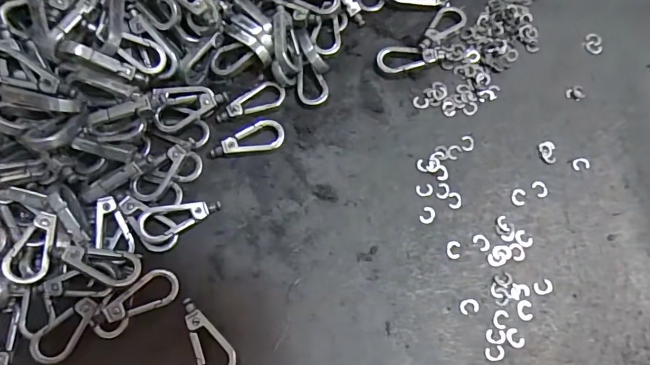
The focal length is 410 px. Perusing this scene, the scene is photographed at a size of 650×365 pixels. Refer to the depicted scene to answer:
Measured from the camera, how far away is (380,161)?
20.7cm

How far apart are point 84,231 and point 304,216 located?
101 millimetres

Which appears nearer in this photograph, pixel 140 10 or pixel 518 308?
pixel 518 308

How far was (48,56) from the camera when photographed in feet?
0.621

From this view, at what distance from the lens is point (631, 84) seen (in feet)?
0.691

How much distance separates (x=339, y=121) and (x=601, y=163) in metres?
0.130

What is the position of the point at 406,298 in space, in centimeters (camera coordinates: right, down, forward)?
(3.7, 5.3, 18.7)

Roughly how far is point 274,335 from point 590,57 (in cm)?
21.4

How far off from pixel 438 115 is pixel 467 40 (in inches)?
1.88

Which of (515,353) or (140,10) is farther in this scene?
(140,10)

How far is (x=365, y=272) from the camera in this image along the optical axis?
190 mm

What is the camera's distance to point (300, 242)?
196 millimetres

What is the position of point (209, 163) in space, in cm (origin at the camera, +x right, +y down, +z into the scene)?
(-5.8, -1.0, 20.8)

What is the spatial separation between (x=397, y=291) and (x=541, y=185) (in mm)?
87

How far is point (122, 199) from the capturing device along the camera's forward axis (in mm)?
192

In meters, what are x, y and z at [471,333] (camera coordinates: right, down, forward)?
(0.064, 0.066, 0.181)

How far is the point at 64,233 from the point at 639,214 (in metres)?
0.262

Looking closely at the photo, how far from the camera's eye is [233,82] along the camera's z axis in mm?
214

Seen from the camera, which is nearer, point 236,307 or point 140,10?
point 236,307

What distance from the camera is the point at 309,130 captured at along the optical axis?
21.2cm

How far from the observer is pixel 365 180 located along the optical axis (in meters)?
0.204
